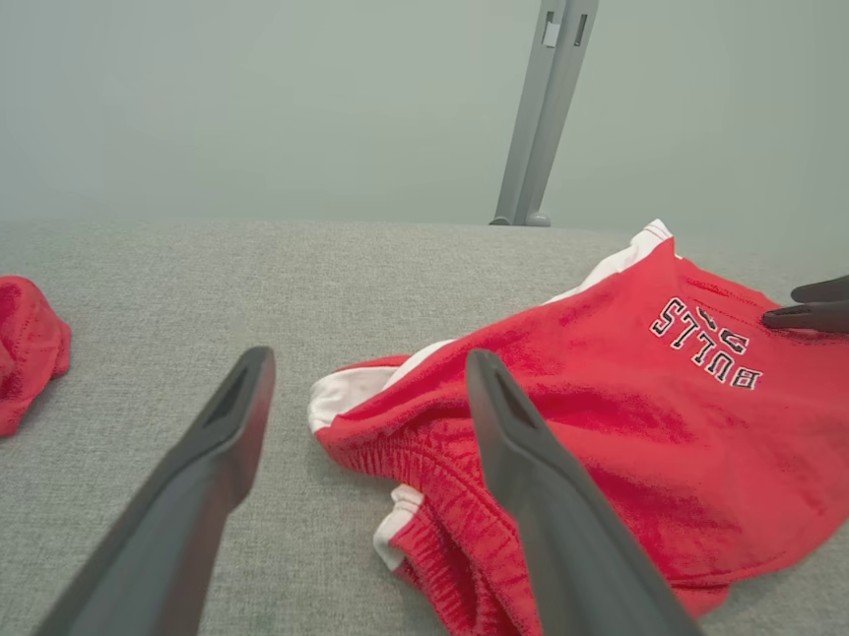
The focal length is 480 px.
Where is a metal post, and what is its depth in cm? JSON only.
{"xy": [563, 47], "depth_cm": 58.9}
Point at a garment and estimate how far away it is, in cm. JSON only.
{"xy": [703, 451], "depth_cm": 16.7}
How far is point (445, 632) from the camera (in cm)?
15.5
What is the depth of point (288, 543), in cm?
17.4
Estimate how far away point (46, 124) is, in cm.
62.6
